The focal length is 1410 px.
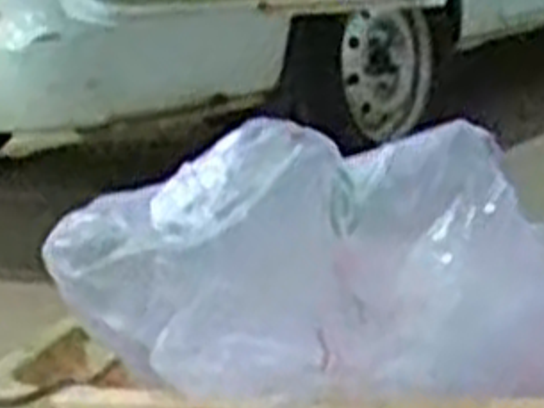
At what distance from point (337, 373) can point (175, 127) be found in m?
1.890

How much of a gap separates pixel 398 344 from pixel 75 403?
26.5 cm

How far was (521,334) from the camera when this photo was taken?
117.1 cm

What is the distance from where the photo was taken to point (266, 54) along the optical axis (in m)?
2.741

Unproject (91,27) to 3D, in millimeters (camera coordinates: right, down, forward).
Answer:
(-302, -297, 2440)

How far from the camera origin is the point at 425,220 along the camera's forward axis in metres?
1.117

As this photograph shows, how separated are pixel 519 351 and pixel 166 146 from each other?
1.821 m

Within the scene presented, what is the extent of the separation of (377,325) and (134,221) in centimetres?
20.0

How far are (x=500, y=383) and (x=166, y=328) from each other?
11.33 inches

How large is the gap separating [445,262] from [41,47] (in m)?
1.497

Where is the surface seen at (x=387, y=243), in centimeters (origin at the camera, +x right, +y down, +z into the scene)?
(9.1, 3.1, 109.9)

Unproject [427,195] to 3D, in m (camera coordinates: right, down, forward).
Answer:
(0.124, -0.007, 1.121)

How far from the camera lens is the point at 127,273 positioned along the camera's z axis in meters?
1.032

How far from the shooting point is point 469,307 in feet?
3.710

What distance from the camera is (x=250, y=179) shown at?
1.023 m

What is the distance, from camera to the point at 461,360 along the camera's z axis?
3.698 ft

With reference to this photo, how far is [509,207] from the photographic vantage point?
1125 millimetres

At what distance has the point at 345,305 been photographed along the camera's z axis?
1.059m
